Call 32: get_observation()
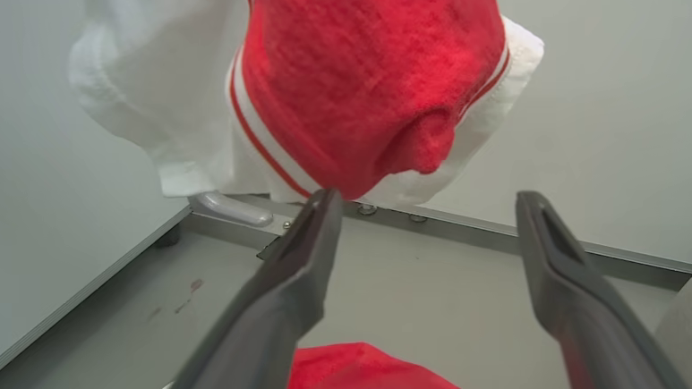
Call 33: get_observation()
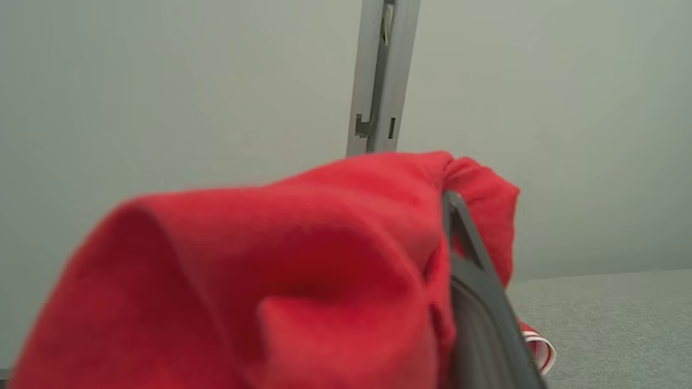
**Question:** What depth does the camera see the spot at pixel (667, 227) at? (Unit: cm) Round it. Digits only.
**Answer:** 92

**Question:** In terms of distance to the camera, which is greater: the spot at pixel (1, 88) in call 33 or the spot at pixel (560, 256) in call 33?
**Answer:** spot at pixel (560, 256) in call 33

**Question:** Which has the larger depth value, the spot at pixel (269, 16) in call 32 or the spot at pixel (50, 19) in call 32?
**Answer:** spot at pixel (50, 19) in call 32

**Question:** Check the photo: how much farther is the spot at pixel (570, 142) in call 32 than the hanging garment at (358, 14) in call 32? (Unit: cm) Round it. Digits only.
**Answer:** 50

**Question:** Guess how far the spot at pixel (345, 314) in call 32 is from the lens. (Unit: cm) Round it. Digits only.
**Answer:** 71

